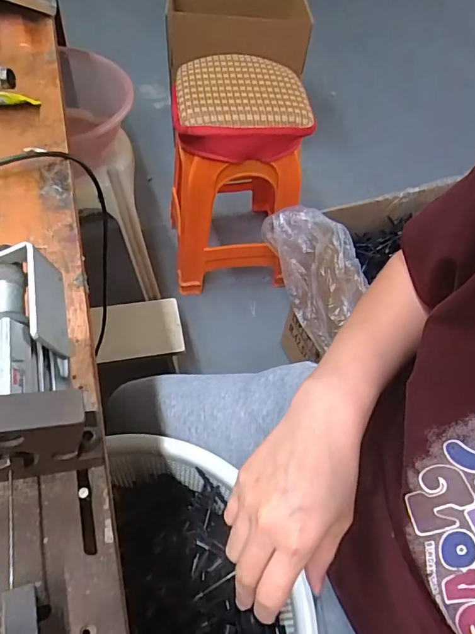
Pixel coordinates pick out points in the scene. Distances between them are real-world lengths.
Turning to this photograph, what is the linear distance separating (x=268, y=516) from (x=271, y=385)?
226 mm

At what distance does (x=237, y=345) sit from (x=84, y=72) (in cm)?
76.2

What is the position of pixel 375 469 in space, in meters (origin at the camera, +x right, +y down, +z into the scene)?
(0.107, 0.119, 0.349)

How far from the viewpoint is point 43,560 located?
0.793 ft

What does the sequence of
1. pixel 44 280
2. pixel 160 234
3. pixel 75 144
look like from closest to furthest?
pixel 44 280 < pixel 75 144 < pixel 160 234

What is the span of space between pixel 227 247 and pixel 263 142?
11.98 inches

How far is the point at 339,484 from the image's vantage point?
28.0cm

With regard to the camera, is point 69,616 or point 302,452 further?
point 302,452

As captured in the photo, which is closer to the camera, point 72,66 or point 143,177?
point 72,66

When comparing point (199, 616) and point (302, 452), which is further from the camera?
point (199, 616)

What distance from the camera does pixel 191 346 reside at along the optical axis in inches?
48.78

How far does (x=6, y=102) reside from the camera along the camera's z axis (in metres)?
0.520

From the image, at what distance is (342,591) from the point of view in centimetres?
36.9

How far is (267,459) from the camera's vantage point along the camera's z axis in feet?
0.973

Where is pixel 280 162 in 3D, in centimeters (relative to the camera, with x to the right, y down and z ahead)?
(9.7, -35.1, 102.0)

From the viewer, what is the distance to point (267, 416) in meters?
0.474

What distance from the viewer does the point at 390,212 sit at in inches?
36.41

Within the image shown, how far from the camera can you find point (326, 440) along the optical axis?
0.938ft

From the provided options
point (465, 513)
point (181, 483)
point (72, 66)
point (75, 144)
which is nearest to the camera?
point (465, 513)

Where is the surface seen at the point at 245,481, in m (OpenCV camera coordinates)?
(0.005, 0.111, 0.303)

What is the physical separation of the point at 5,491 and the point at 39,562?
0.143 ft

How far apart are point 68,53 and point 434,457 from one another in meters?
1.086

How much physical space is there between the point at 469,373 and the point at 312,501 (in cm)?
12.1
